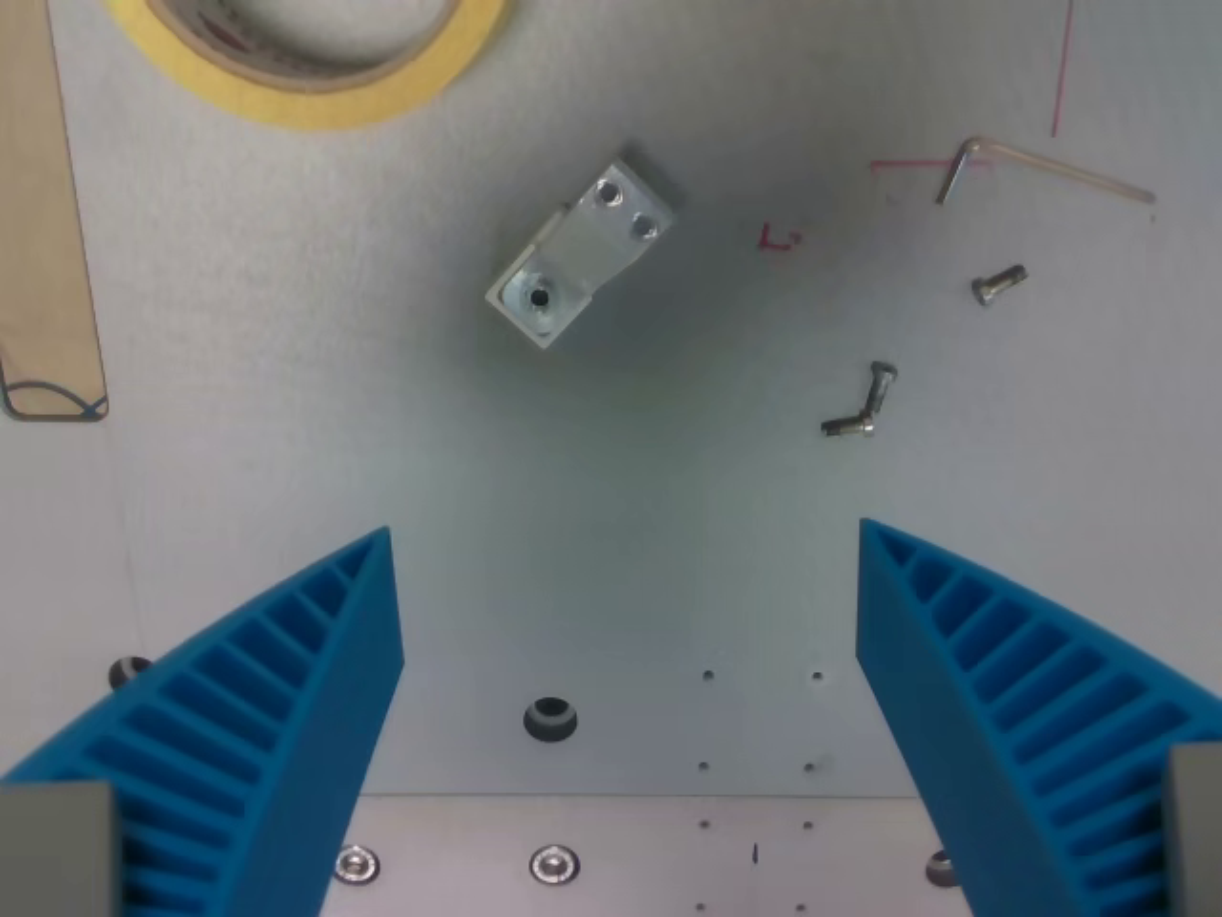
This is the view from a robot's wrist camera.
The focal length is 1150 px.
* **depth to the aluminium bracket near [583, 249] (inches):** 9.9
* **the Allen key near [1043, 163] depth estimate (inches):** 10.2
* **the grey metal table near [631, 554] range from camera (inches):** 11.8
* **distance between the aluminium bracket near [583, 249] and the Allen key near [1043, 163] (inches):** 4.1
